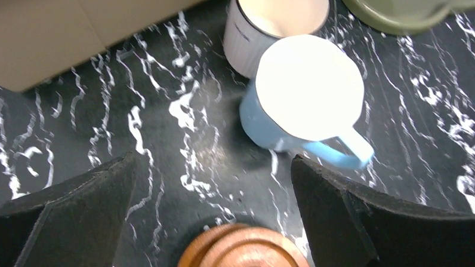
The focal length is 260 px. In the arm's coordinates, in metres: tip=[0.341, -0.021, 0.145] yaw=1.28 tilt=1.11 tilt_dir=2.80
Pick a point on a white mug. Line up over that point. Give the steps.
White mug: pixel (278, 8)
Spot straight below the gripper: (200, 170)
Gap right in the picture ≈ 0.064 m
Gap up in the picture ≈ 0.142 m
Picture right, in the arm's axes = (cos(yaw), sin(yaw)) = (cos(1.28), sin(1.28)) = (0.287, 0.958)
Picture up, in the arm's axes = (-sin(yaw), cos(yaw)) = (-0.958, 0.287)
Move = gap right * picture right + gap up * picture up = 0.064 * (0.287, 0.958) + 0.142 * (-0.958, 0.287) = (-0.118, 0.102) m
Target = tip + move = (0.341, -0.021) + (-0.118, 0.102) = (0.223, 0.081) m
Distance to move = sqrt((-0.118)^2 + 0.102^2) = 0.156 m
Lined up before the move (within 0.02 m)? 0.156 >= 0.02, so no
